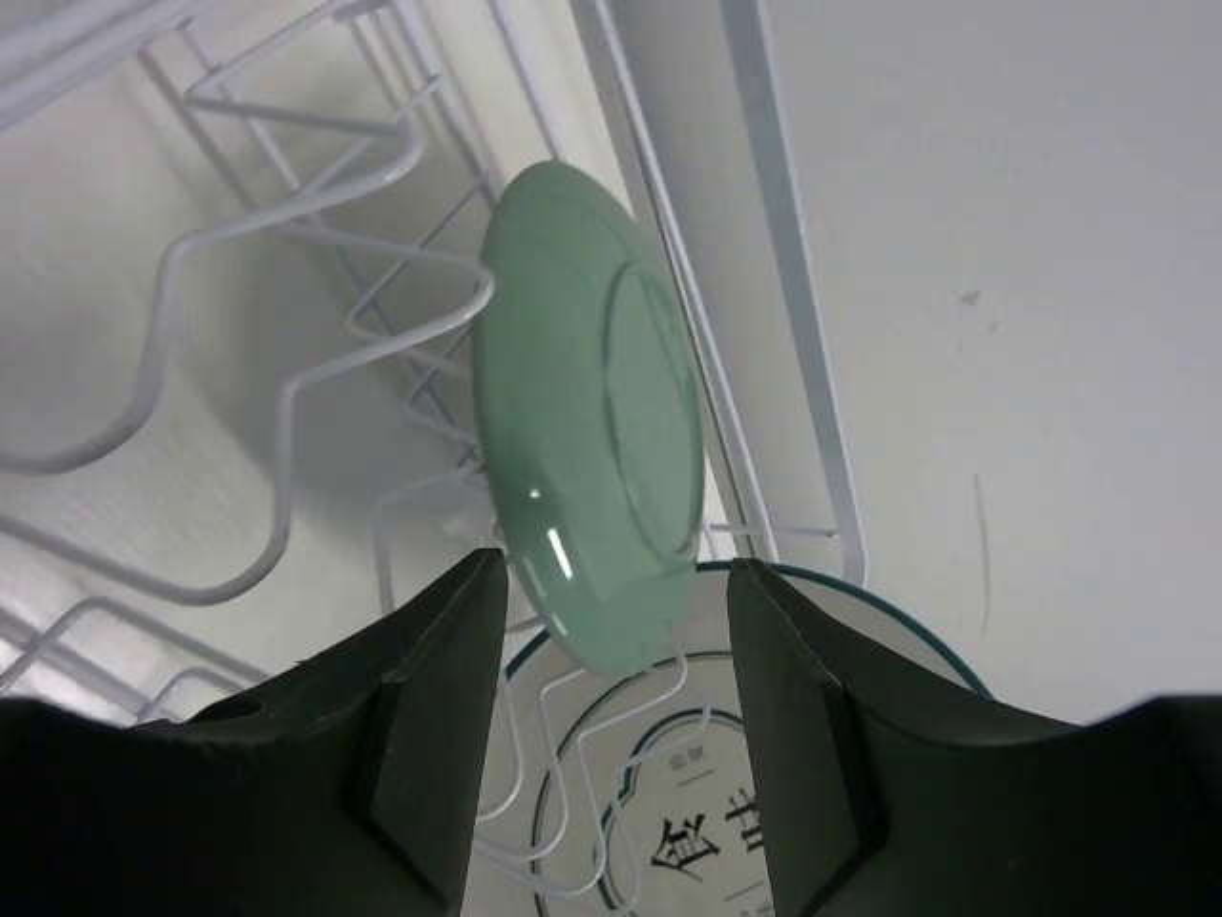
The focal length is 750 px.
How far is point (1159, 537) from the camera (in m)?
0.441
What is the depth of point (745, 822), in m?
0.253
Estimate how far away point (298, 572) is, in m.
0.224
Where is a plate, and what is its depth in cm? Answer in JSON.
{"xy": [587, 383], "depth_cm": 18.2}
